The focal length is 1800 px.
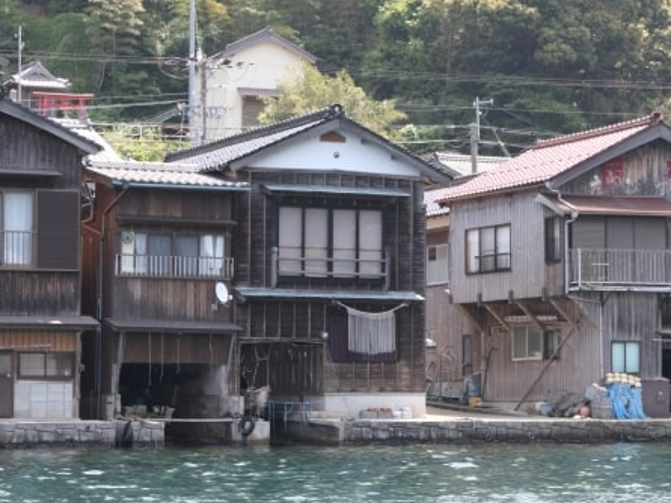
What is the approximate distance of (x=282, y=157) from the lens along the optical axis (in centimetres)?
4344

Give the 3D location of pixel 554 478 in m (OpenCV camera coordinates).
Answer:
(4.32, 4.49, 35.59)

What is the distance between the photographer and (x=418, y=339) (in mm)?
44787

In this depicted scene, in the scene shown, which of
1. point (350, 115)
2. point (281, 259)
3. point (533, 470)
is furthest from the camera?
point (350, 115)

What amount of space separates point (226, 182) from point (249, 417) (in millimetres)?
5540

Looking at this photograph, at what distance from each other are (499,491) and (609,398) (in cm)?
1223

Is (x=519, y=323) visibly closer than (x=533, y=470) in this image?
No

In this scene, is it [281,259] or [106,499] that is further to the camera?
[281,259]

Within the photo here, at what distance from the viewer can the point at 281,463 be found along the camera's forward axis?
3739 cm

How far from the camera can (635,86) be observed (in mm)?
76351

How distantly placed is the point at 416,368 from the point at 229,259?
18.2 feet

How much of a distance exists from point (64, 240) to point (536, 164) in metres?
14.9

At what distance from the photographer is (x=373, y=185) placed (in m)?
44.3

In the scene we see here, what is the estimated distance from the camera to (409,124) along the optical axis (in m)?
76.5

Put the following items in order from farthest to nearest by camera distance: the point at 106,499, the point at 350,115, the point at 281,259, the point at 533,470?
the point at 350,115 → the point at 281,259 → the point at 533,470 → the point at 106,499

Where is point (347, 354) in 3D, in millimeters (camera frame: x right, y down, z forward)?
(294, 2515, 43881)

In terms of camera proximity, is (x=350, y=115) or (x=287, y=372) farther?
(x=350, y=115)

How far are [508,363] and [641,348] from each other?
16.6 ft

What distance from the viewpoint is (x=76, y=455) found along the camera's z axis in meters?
37.6

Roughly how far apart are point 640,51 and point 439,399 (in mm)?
27824

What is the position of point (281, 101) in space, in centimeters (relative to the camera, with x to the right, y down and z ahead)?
(-213, -589, 7066)

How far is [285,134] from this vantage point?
43397mm

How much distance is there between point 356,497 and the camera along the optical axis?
105 ft
